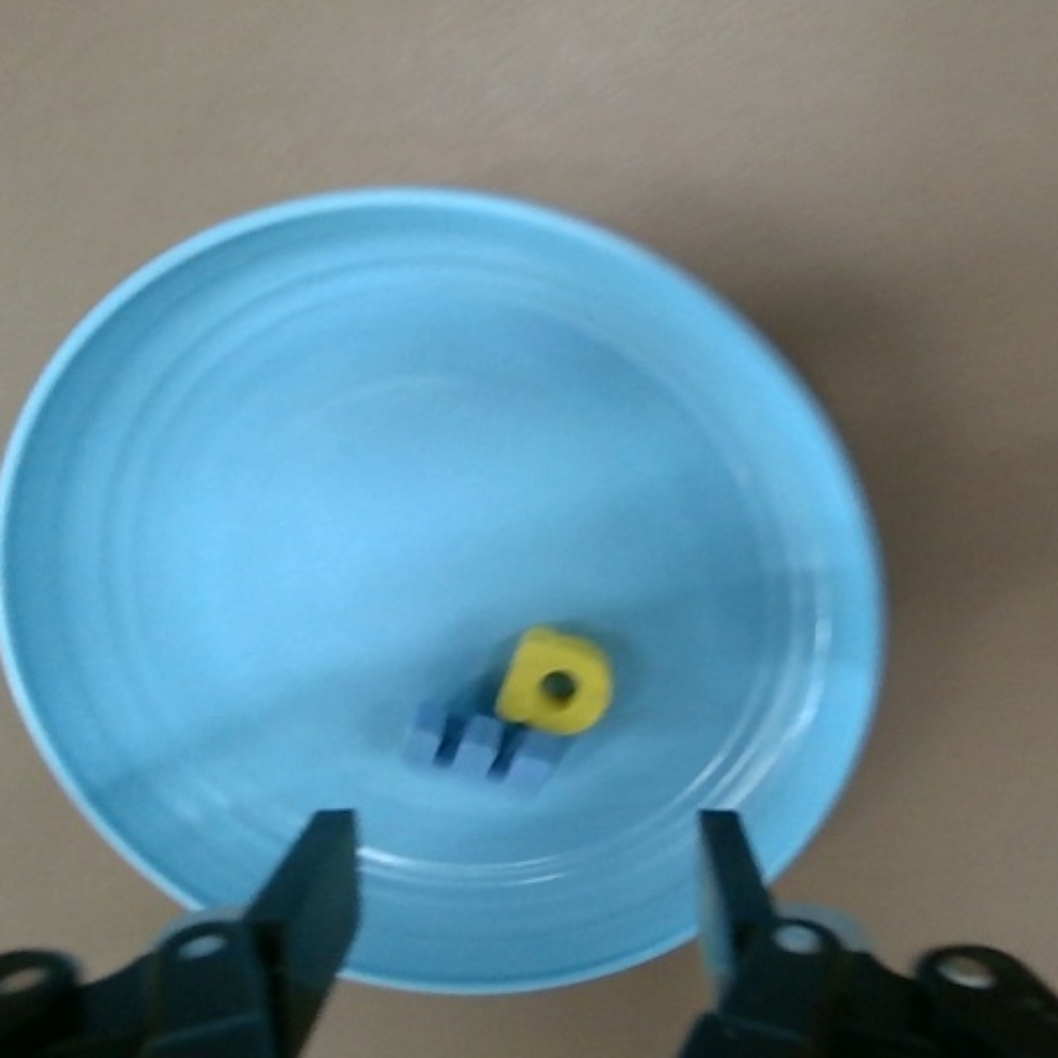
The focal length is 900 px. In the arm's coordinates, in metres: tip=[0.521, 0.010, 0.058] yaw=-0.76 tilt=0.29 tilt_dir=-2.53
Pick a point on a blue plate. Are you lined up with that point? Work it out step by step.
Blue plate: at (368, 435)
Spot straight below the gripper: (552, 687)
Error right in the picture ~ -0.041 m
Error up in the picture ~ 0.060 m
Picture right, in the arm's axes = (cos(yaw), sin(yaw)) = (cos(-0.76), sin(-0.76)) = (0.725, -0.689)
Picture up, in the arm's axes = (-sin(yaw), cos(yaw)) = (0.689, 0.725)
Move = error right * picture right + error up * picture up = -0.041 * (0.725, -0.689) + 0.060 * (0.689, 0.725) = (0.012, 0.072) m
Target = tip + move = (0.521, 0.010) + (0.012, 0.072) = (0.533, 0.082) m
Distance to move = sqrt(0.012**2 + 0.072**2) = 0.073 m
Lined up (within 0.02 m)? 0.073 >= 0.02, so no
